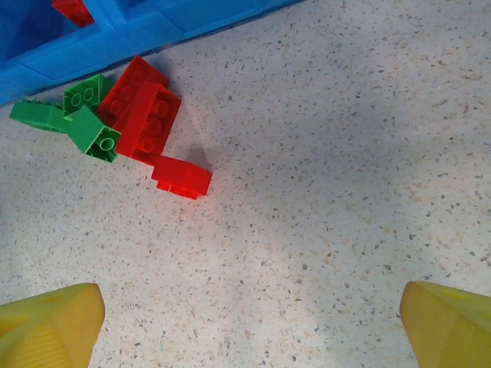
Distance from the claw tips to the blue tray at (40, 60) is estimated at 30 centimeters.
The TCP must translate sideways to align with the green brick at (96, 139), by 13 centimeters to the left.
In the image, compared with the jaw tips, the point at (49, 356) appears lower.
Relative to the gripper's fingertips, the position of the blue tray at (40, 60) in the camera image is higher.
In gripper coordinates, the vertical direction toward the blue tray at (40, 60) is up.
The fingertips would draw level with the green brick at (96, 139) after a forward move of 18 centimeters.
